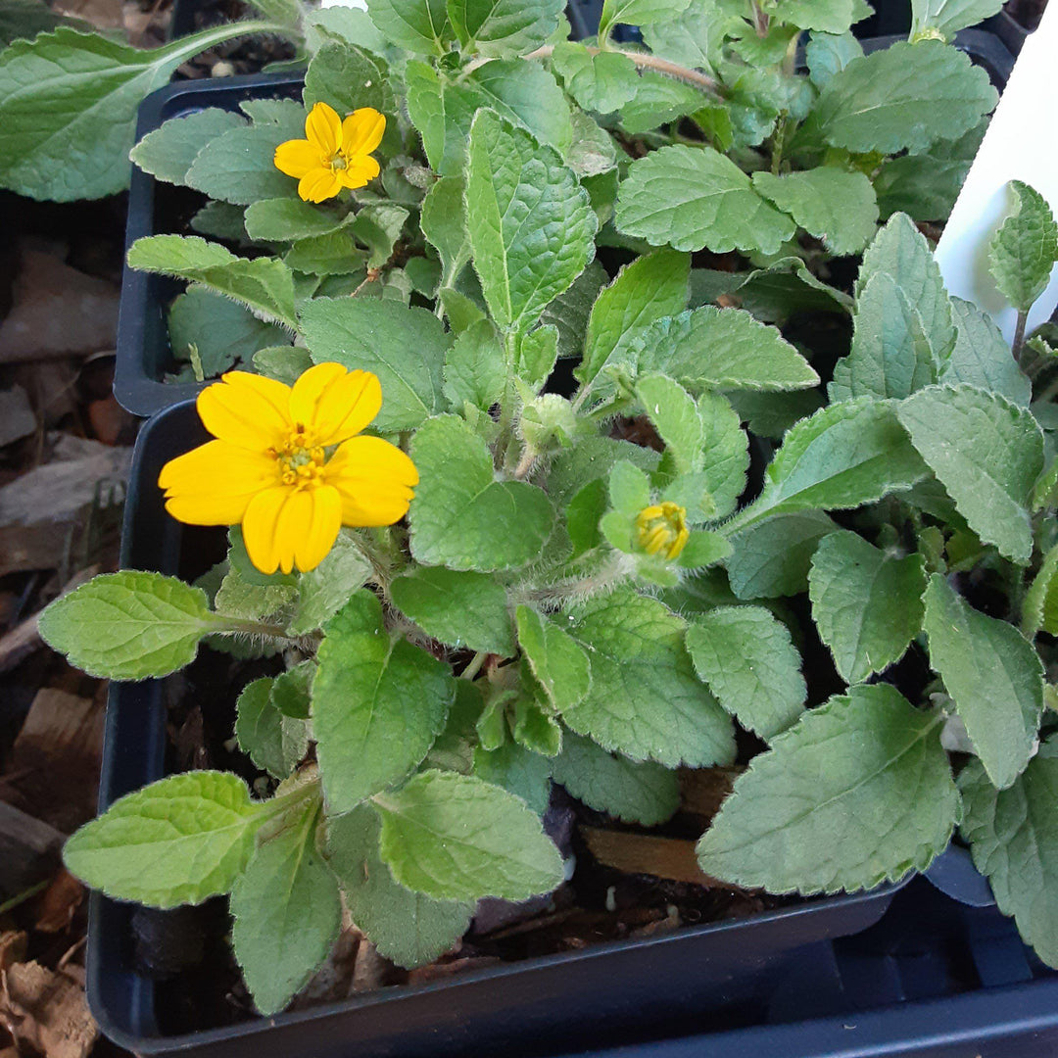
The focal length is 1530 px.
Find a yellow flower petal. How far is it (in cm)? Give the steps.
Location: (215, 483)
Endpoints: (167, 497), (276, 465)
Span in the image = √((276 - 167)² + (497 - 465)²) = 114 px
True span ≈ 1.5 cm
Distance from the camera = focal length · true span / span in the image = 1530 · 1.5 / 114 = 20.1 cm
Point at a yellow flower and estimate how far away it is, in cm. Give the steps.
Location: (291, 465)
Endpoints: (158, 478), (404, 453)
Span in the image = √((404 - 158)² + (478 - 453)²) = 247 px
True span ≈ 3.3 cm
Distance from the camera = focal length · true span / span in the image = 1530 · 3.3 / 247 = 20.4 cm
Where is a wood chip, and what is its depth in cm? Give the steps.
Location: (648, 856)
Endpoints: (581, 835), (729, 887)
Span in the image = √((729 - 581)² + (887 - 835)²) = 157 px
True span ≈ 2.6 cm
Distance from the camera = focal length · true span / span in the image = 1530 · 2.6 / 157 = 25.3 cm
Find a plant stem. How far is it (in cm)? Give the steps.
Location: (638, 62)
Endpoints: (466, 64), (718, 82)
Span in the image = √((718 - 466)² + (82 - 64)²) = 253 px
True span ≈ 4.9 cm
Distance from the camera = focal length · true span / span in the image = 1530 · 4.9 / 253 = 29.6 cm
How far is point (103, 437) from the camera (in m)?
0.388
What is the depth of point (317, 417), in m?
0.209
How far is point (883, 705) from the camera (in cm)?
23.2
